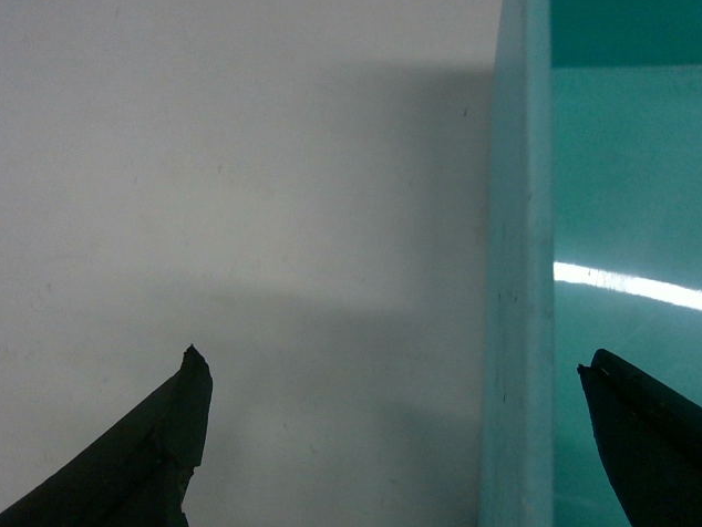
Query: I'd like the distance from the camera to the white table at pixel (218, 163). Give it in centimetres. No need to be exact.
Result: 18
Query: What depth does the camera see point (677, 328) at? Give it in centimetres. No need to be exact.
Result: 15
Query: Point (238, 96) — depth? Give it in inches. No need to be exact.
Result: 7
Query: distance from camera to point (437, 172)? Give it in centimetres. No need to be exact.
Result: 18
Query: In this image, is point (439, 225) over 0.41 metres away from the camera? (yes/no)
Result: No.
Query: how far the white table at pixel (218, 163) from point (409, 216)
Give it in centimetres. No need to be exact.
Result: 8
